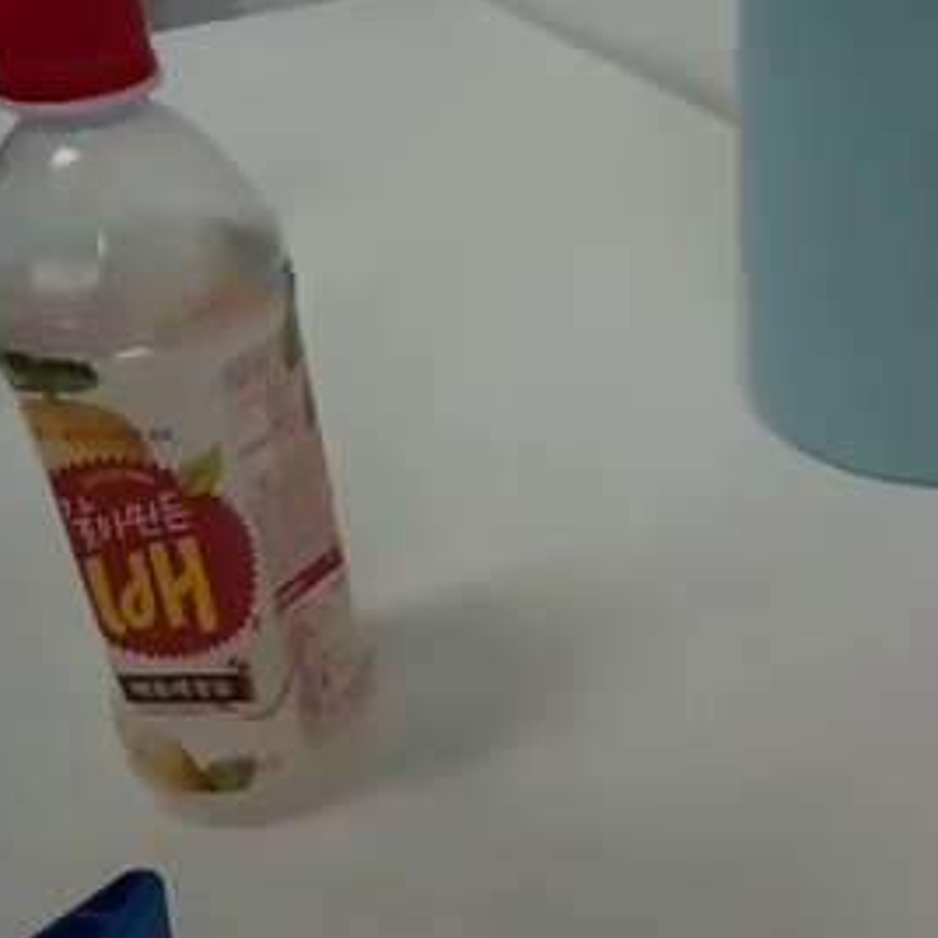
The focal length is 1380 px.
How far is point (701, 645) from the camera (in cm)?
41.3
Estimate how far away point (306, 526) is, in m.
0.331
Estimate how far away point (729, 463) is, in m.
0.490
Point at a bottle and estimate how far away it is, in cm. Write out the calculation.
Position in the image: (162, 418)
Opposite edges: (26, 426), (298, 327)
Span in pixels = √((298 - 26)² + (426 - 327)²) = 289 px
Real span ≈ 6.1 cm
Distance from the camera = focal length · real span / span in pixels = 1380 · 6.1 / 289 = 29.1 cm
